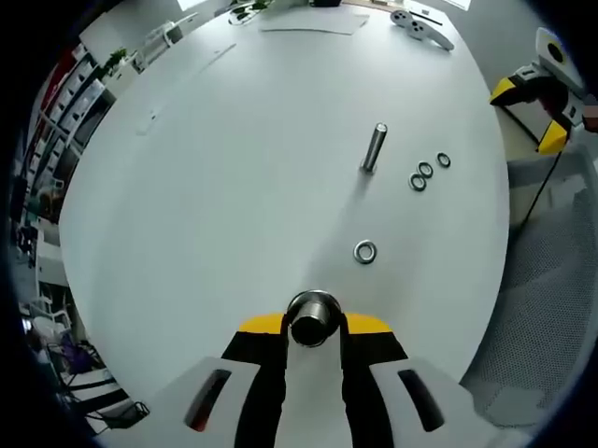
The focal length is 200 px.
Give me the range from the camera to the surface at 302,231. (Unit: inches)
Roughly 6.7 inches.
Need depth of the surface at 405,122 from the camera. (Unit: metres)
The camera is 0.191 metres from the surface at 405,122.
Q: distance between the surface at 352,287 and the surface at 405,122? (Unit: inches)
I'd say 7.6 inches.
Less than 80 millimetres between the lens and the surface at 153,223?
no
